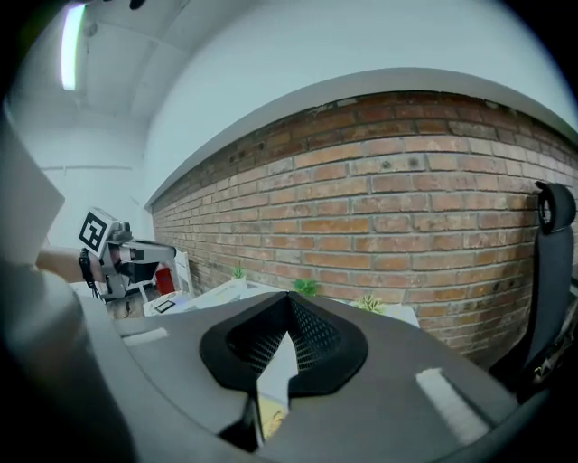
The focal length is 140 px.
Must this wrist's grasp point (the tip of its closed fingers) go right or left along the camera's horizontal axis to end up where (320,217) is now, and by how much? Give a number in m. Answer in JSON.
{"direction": "right", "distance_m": 0.107}

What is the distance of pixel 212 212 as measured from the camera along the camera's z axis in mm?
739

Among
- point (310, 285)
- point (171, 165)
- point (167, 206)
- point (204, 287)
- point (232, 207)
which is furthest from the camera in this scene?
point (167, 206)

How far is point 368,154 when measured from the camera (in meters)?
0.355

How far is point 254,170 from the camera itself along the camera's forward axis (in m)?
0.562

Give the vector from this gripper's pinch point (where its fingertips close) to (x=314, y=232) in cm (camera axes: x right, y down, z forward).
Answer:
(9.1, -2.7, 35.8)

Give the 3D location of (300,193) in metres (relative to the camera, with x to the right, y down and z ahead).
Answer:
(0.035, -0.112, 0.474)

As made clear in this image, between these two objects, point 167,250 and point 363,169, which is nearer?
point 167,250

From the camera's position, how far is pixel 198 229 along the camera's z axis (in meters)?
0.850

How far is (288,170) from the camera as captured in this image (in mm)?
485

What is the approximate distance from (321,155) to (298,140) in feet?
0.358

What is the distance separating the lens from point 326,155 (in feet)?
1.360

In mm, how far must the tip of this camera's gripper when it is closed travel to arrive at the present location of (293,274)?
439

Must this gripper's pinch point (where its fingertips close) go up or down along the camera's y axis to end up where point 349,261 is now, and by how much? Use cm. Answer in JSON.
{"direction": "down", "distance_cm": 6.6}

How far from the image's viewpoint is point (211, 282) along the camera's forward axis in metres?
0.841

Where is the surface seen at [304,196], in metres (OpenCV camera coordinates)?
(0.051, -0.101, 0.467)

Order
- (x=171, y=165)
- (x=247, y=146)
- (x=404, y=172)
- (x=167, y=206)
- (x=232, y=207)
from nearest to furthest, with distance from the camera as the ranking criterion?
(x=404, y=172)
(x=247, y=146)
(x=232, y=207)
(x=171, y=165)
(x=167, y=206)

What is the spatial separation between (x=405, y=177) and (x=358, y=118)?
9.39 inches

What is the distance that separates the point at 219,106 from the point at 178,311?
33.94 inches

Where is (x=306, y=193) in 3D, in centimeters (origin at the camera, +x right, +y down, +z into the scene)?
(5.7, -11.3, 46.3)

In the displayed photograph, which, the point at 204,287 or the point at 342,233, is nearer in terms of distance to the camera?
the point at 342,233

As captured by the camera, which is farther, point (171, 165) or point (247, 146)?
point (171, 165)

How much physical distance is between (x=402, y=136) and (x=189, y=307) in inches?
37.48

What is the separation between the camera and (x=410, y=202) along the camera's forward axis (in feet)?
1.031

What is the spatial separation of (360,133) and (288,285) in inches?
24.22

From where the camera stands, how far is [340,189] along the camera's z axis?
1.339ft

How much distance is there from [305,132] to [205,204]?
2.345 feet
